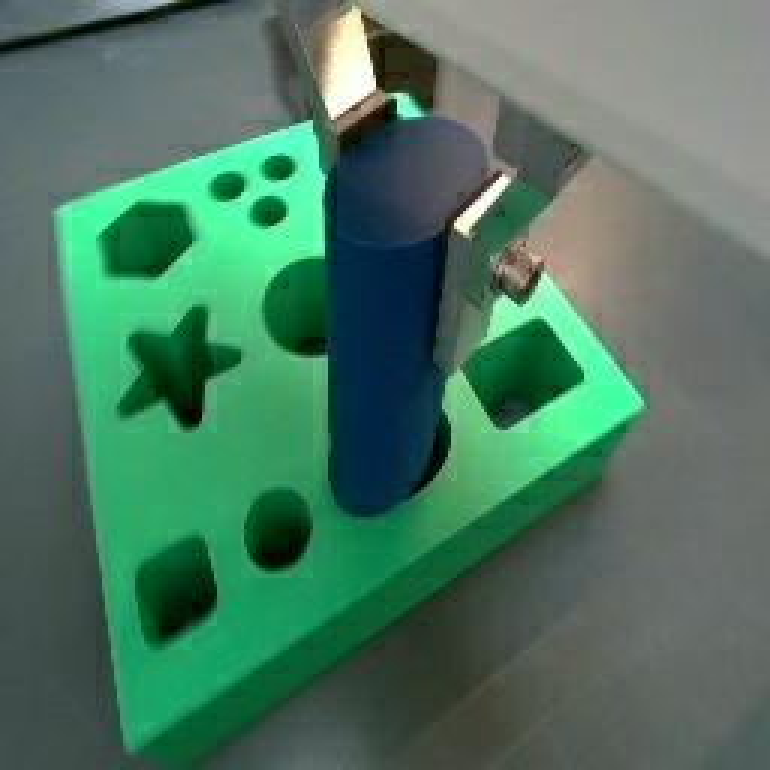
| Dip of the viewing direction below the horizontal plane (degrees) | 53 degrees |
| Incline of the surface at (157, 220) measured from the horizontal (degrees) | 87 degrees |
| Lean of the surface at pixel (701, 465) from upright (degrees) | 90 degrees |
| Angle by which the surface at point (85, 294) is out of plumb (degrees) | 90 degrees |
